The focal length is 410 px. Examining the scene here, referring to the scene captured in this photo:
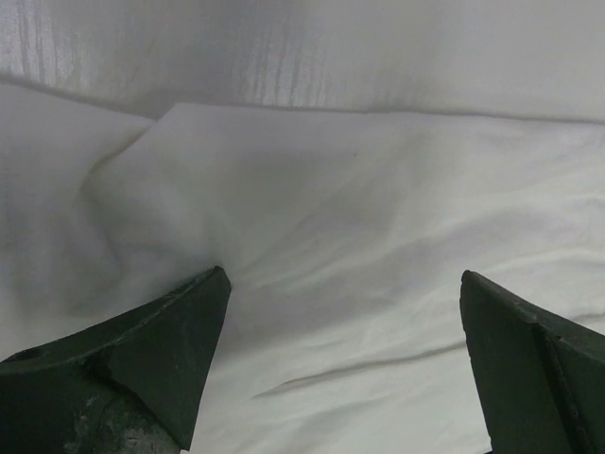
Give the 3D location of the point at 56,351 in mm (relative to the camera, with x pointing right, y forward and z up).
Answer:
(-46, 81, -23)

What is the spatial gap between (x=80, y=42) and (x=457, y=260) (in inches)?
6.90

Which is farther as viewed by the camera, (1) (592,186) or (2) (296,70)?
(1) (592,186)

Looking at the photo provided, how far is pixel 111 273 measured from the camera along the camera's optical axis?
141 mm

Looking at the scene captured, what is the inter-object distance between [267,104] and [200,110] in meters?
0.022

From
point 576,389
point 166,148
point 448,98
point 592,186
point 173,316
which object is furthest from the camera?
point 592,186

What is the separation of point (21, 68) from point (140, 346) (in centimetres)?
7.9

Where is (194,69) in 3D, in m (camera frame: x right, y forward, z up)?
(-0.032, 0.126, 0.047)

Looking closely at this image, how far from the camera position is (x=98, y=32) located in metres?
0.115

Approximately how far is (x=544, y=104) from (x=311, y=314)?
0.147 m

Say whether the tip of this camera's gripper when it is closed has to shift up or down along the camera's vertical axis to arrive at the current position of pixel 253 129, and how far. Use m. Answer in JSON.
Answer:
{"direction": "up", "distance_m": 0.052}

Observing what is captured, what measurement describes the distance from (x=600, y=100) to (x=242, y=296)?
0.203 metres

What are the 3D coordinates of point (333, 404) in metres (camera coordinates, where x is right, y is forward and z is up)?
(0.016, 0.209, -0.092)

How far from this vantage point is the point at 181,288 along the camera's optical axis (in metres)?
0.123

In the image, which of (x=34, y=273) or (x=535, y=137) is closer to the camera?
(x=34, y=273)

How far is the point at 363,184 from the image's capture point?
0.163 meters

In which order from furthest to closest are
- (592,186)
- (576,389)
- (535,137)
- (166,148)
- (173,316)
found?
(592,186) → (535,137) → (166,148) → (173,316) → (576,389)

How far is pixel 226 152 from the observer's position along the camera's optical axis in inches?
5.47

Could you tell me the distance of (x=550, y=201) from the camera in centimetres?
21.1

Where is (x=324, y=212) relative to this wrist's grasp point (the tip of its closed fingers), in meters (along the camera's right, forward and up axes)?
(-0.005, 0.013, 0.025)

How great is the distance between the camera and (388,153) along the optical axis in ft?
0.529

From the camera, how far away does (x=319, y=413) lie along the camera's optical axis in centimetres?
20.8

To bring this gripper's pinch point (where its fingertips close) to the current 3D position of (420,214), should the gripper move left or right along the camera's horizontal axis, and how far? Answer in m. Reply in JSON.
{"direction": "right", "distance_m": 0.039}

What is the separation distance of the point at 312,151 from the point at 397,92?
0.132ft

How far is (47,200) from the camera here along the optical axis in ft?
0.414

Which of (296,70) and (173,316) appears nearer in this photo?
(173,316)

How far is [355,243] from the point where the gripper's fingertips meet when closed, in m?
0.029
